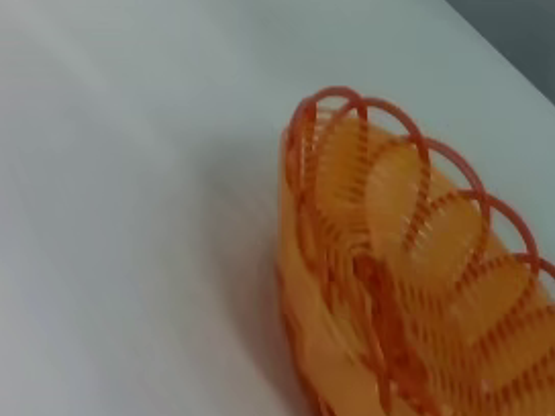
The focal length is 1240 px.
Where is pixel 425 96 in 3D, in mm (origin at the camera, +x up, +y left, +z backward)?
(58, -76, -640)

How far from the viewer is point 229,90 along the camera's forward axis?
0.501 meters

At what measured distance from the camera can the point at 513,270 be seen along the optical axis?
17.25 inches

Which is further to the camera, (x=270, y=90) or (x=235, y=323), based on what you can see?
(x=270, y=90)

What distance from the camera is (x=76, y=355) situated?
1.091ft

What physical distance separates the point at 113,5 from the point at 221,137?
0.072 m

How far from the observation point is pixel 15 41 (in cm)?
42.7

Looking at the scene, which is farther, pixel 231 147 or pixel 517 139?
pixel 517 139

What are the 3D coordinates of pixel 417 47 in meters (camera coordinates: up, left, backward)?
(0.090, -0.078, -0.690)

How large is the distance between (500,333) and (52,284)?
0.535 ft

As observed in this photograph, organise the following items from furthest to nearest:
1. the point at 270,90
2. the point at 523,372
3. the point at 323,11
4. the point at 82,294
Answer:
the point at 323,11, the point at 270,90, the point at 523,372, the point at 82,294

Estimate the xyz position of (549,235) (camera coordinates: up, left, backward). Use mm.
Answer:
(-14, -135, -611)

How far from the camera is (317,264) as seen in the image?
1.221 feet

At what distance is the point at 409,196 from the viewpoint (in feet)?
1.470

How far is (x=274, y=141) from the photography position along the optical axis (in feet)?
1.623

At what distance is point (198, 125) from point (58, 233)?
0.112 meters

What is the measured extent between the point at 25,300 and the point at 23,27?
0.443ft

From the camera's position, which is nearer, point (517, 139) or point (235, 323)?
point (235, 323)

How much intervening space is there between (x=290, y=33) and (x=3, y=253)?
272 mm

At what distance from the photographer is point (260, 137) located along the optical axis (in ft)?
1.607

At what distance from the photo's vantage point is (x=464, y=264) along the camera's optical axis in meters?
0.445

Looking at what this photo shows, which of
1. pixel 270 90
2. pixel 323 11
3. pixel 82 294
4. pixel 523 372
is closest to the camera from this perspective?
pixel 82 294

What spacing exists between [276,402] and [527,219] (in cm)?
27.3
